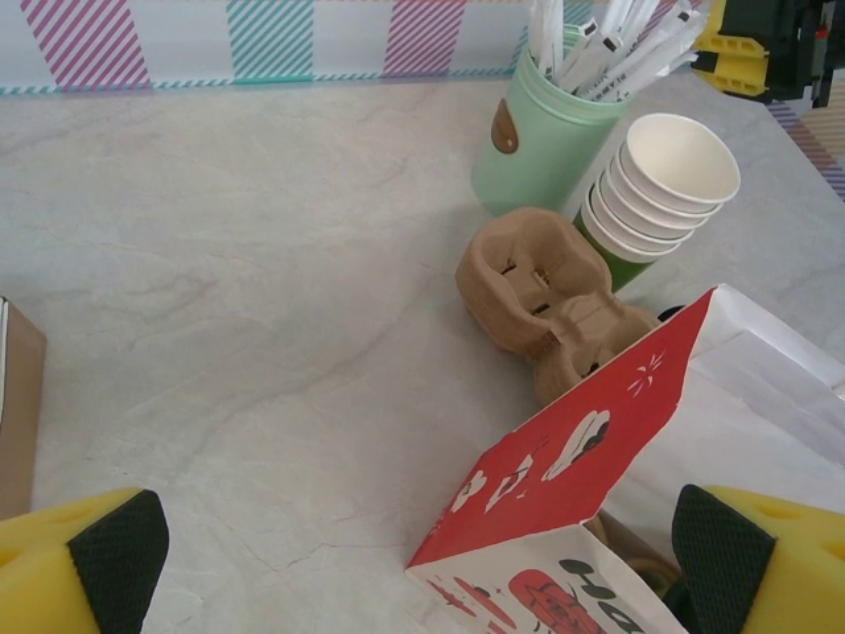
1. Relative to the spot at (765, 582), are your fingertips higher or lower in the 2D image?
Higher.
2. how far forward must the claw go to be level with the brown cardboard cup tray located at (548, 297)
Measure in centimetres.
33.9cm.
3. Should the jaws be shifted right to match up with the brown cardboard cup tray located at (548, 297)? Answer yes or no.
Yes.
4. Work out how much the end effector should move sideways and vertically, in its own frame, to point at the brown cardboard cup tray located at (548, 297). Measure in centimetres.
Right by 11.4cm and down by 10.6cm.
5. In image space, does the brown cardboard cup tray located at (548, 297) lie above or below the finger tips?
Above.
